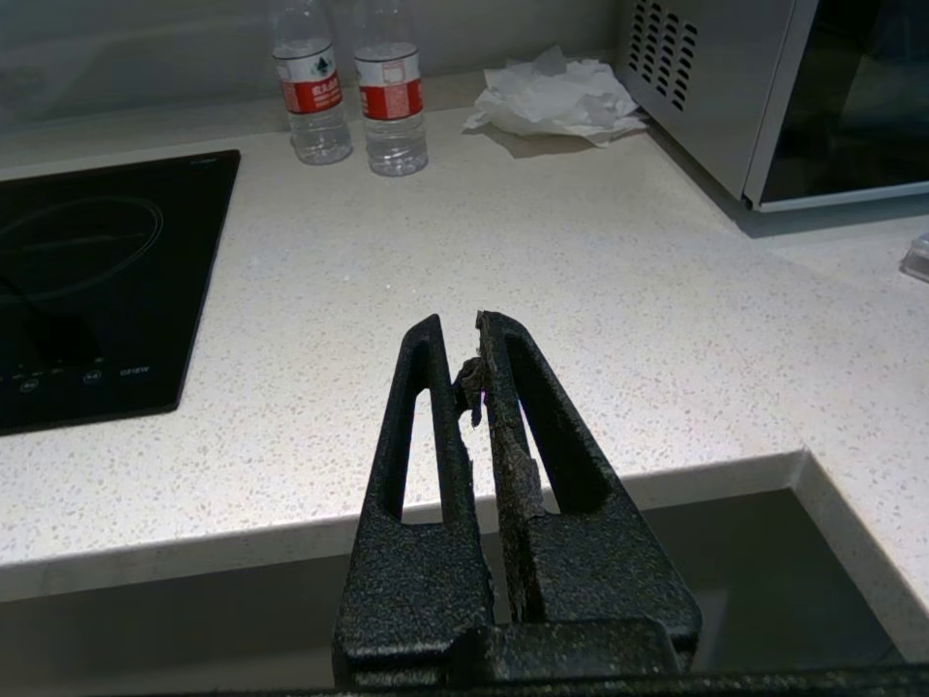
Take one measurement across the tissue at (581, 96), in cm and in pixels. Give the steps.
True size ≈ 17.3 cm
Opposite edges: (487, 84), (636, 104)
Size in pixels = √((636 − 487)² + (104 − 84)²) = 150 px
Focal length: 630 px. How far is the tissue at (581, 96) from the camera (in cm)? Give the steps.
Distance = focal length × true size ÷ size in pixels = 630 × 17.3 ÷ 150 = 72.7 cm
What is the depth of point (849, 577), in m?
0.351
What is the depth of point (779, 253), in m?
0.506
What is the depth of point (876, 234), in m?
0.514
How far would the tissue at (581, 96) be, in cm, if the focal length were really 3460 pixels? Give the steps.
Distance = focal length × true size ÷ size in pixels = 3460 × 17.3 ÷ 150 = 399.1 cm
